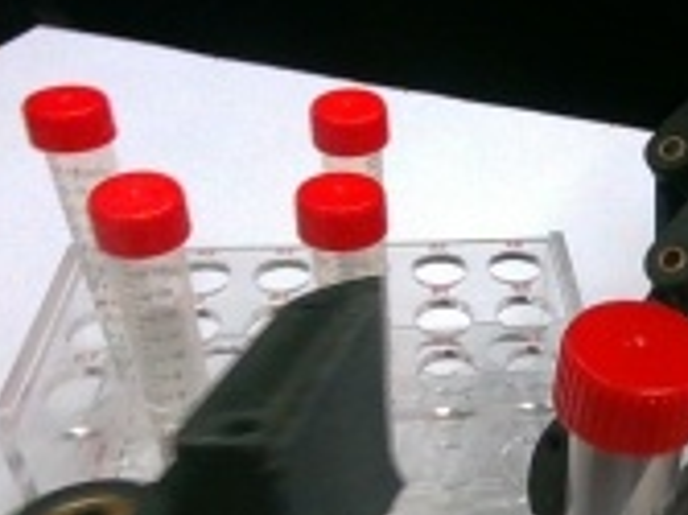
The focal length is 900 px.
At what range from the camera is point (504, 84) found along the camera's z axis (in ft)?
3.62

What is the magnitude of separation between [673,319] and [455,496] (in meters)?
0.15

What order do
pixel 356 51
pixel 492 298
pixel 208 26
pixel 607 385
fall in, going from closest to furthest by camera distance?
pixel 607 385
pixel 492 298
pixel 356 51
pixel 208 26

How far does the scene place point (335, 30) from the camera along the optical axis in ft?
3.94

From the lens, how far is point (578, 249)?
40.0 cm

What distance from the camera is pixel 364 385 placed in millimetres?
91

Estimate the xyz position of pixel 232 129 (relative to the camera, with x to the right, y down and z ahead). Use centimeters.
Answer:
(-5.6, -6.9, 51.7)

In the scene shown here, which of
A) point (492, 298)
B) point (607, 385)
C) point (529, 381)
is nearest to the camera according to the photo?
point (607, 385)

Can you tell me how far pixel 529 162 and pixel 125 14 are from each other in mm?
1048

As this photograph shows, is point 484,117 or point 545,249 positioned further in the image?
point 484,117

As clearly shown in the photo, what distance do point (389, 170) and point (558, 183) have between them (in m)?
0.09

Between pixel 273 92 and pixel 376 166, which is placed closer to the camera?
pixel 376 166

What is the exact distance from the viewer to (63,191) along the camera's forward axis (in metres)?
0.27

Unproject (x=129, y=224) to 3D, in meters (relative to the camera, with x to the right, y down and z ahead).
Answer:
(-0.045, -0.007, 0.214)

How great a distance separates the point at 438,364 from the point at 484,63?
0.90 metres

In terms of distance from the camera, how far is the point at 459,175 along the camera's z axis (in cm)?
46.0

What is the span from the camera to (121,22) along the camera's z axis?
1.42 metres

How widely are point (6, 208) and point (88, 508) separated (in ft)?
1.37

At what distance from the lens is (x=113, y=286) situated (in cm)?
22.8

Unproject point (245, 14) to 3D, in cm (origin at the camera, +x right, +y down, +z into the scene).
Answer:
(-12.1, -32.0, 126.7)

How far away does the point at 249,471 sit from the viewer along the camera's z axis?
0.244ft

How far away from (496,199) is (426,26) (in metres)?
0.73

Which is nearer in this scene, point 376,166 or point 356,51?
point 376,166
